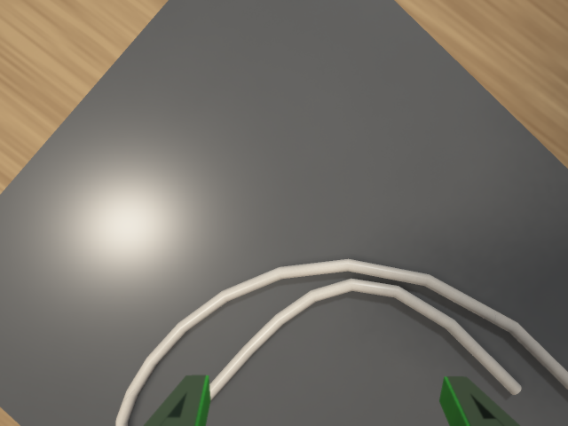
Prompt: How far is it from the spot at (337, 285) over to the spot at (67, 53)?
[1] 253 mm
[2] 169 mm
Response: 2

Prompt: How far does the spot at (198, 37) lie from the point of view of this shot?
[1] 199 mm
[2] 99 mm
[3] 805 mm
[4] 400 mm
Response: 1

Prompt: For this image, is the spot at (209, 352) less than 90 mm away from the camera?
[1] Yes
[2] No
Response: 2

Prompt: what depth is the spot at (119, 311) at
[1] 395 mm
[2] 211 mm
Response: 2

Prompt: How far from the spot at (198, 37) is the spot at (119, 311)?
[1] 138 mm
[2] 201 mm
[3] 292 mm
[4] 426 mm
Response: 1

Prompt: Tell me how far into the scene the spot at (67, 53) sits, measured from the camera.
[1] 510 mm
[2] 203 mm
[3] 128 mm
[4] 322 mm
Response: 2

Prompt: In this picture, how far from the camera is the spot at (83, 202)?
[1] 208 mm
[2] 338 mm
Response: 1

